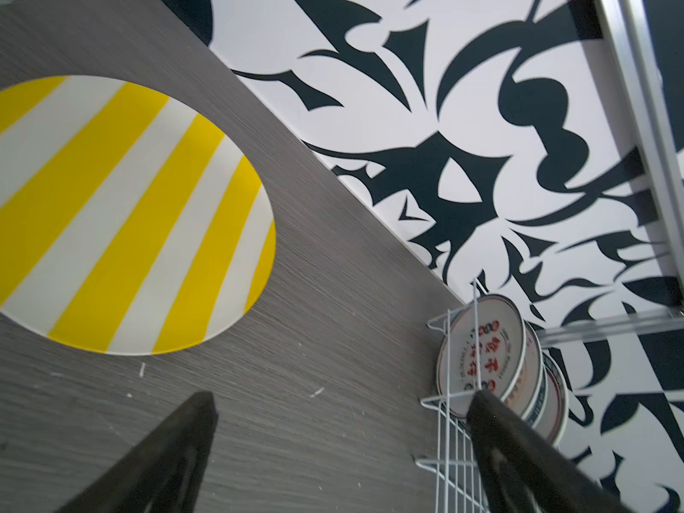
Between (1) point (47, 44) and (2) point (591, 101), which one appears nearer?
(1) point (47, 44)

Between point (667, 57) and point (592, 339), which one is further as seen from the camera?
point (592, 339)

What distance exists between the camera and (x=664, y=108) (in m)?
0.40

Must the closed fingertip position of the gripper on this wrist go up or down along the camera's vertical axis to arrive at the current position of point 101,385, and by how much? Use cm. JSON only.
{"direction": "down", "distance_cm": 4.1}

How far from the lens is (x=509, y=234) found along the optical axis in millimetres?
628

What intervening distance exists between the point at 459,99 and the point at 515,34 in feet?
0.31

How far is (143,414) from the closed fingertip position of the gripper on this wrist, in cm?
20.9

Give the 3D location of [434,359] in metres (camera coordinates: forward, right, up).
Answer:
(0.575, 0.181, -0.189)

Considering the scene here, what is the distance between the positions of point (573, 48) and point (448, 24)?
0.544 feet

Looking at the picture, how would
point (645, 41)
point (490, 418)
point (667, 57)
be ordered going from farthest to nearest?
1. point (667, 57)
2. point (645, 41)
3. point (490, 418)

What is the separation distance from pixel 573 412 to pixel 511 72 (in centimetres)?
78.5

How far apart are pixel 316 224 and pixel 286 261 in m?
0.10

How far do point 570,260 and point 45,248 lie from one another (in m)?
0.86

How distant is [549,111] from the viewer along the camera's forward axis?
0.44m

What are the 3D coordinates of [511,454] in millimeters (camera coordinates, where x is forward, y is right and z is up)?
(70, 40, -44)

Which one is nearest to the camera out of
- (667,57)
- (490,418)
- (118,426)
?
(490,418)

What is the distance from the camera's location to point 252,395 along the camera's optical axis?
0.29m

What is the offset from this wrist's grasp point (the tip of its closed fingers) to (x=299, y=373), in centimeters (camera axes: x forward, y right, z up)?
(24.3, -4.8, -8.1)

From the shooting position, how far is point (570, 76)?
396 mm

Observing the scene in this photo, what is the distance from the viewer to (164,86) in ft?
1.06

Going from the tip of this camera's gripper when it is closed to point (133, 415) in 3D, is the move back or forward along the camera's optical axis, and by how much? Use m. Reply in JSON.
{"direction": "forward", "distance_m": 0.121}

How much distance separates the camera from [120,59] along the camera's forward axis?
296mm

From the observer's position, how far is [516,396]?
16.47 inches

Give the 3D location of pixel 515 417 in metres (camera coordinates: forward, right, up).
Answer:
(0.075, 0.044, -0.038)

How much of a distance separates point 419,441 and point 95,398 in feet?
1.41

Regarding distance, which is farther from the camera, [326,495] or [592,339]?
[592,339]

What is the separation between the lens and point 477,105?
44.4 cm
